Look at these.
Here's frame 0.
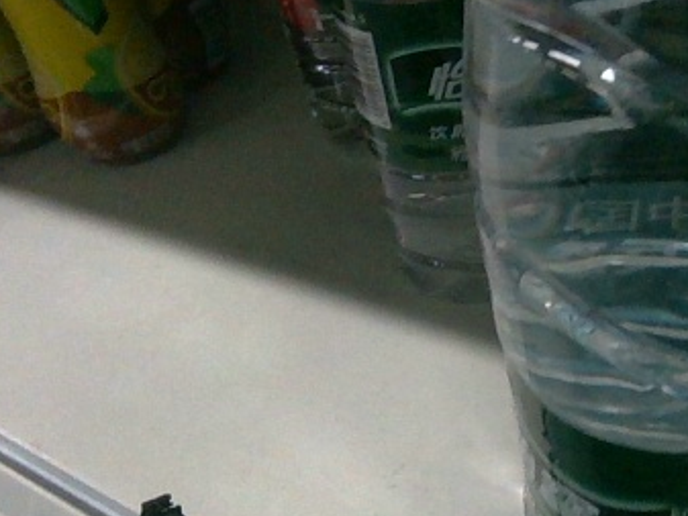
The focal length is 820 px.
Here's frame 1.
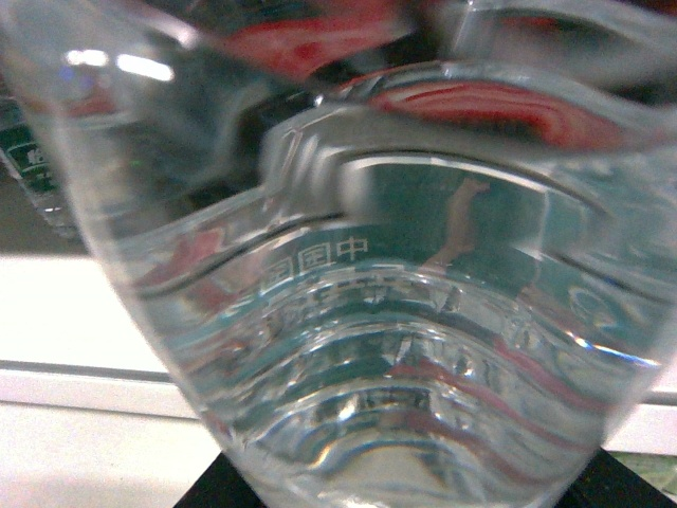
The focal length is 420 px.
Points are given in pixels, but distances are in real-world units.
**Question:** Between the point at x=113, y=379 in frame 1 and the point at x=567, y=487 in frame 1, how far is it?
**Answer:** 29.9 cm

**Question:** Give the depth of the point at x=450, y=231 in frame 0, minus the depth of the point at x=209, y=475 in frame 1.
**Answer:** 22.1 cm

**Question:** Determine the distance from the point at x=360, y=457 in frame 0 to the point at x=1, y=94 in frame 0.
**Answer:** 30.1 cm

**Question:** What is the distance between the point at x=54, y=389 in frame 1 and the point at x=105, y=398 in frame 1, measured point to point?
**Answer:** 3.9 cm

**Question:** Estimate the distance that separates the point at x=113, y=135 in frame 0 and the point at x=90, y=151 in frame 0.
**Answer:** 1.7 cm

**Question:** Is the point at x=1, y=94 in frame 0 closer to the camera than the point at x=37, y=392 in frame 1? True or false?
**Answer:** False

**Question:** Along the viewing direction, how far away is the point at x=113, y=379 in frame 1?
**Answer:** 28.7 cm

